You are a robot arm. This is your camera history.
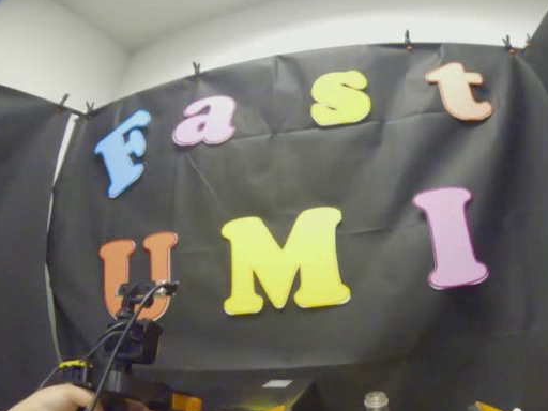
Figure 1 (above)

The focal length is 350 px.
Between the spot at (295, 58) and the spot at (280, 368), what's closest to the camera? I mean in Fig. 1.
spot at (280, 368)
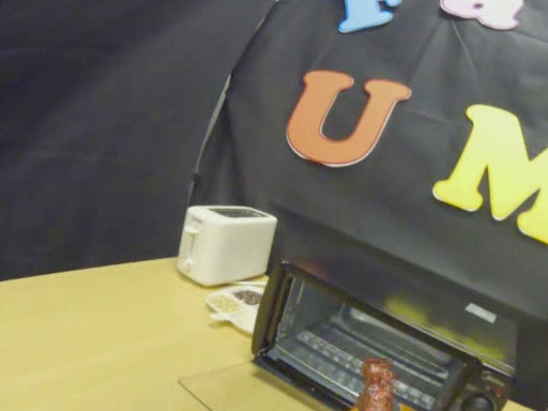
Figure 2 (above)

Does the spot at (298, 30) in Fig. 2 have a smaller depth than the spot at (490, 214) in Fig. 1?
nope
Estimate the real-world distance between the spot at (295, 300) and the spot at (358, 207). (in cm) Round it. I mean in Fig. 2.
41
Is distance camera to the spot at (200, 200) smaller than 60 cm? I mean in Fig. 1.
nope
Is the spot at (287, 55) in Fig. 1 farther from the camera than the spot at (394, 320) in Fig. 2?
yep
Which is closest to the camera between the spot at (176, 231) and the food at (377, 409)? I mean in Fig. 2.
food at (377, 409)
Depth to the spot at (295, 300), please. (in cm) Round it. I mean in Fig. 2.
49
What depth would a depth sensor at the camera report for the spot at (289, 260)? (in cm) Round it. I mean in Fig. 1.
92
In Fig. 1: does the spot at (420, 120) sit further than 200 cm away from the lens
nope
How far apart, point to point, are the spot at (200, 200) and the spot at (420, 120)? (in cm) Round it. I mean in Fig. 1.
72
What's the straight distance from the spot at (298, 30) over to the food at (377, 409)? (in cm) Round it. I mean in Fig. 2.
117
